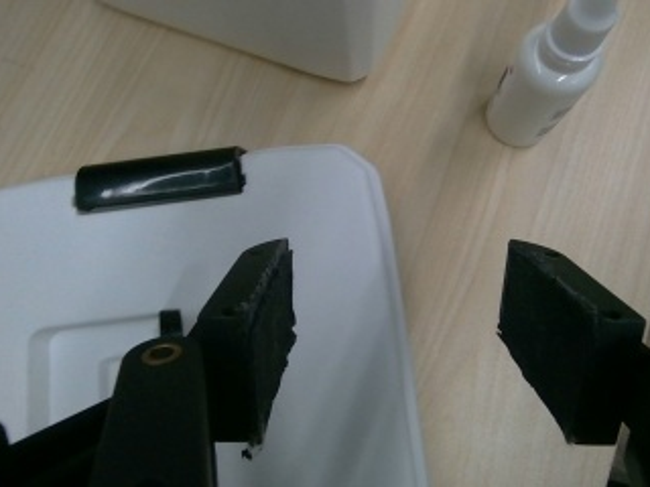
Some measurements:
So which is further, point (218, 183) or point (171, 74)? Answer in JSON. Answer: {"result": "point (171, 74)"}
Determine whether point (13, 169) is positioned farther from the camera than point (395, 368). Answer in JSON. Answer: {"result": true}
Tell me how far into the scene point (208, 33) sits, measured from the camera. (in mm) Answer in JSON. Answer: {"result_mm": 212}
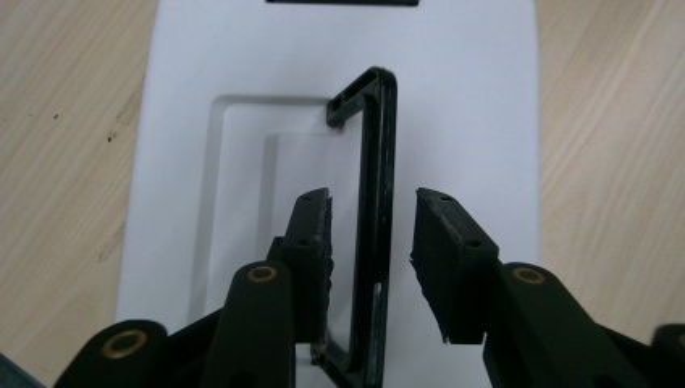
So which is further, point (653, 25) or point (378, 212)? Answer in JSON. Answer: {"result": "point (653, 25)"}
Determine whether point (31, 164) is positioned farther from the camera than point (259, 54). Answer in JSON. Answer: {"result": true}
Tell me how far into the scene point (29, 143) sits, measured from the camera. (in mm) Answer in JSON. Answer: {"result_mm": 186}
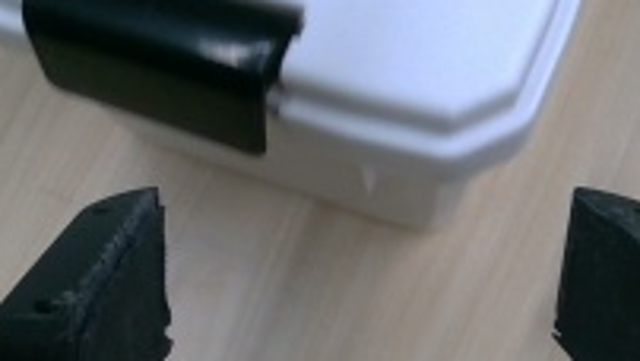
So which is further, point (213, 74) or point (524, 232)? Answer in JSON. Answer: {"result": "point (524, 232)"}
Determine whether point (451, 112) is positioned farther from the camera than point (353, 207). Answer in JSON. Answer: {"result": false}
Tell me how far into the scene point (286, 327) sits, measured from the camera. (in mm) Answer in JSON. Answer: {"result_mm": 279}
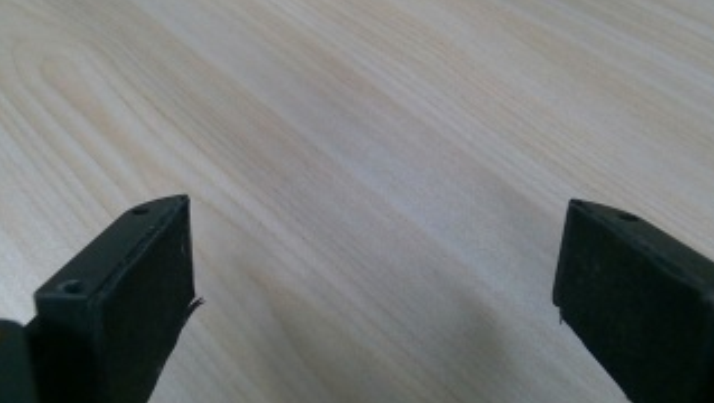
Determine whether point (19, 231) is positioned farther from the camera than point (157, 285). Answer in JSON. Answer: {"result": true}
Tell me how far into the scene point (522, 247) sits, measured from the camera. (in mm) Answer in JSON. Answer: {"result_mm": 132}
